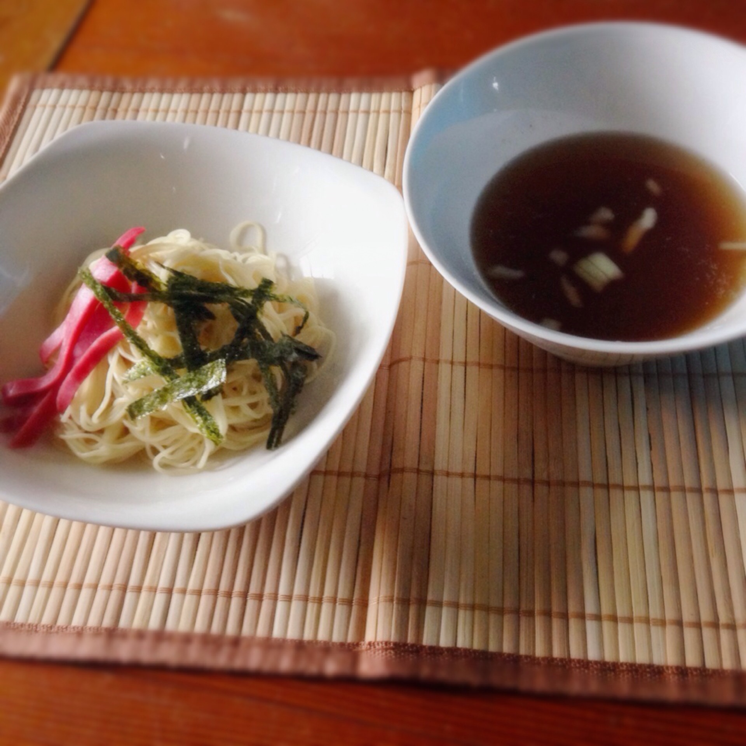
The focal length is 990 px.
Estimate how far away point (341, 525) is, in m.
0.39
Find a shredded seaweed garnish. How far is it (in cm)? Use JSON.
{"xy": [208, 361], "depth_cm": 39.5}
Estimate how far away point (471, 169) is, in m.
0.44
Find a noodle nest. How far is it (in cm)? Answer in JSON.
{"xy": [157, 327], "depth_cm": 40.1}
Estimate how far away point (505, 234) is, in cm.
43.8
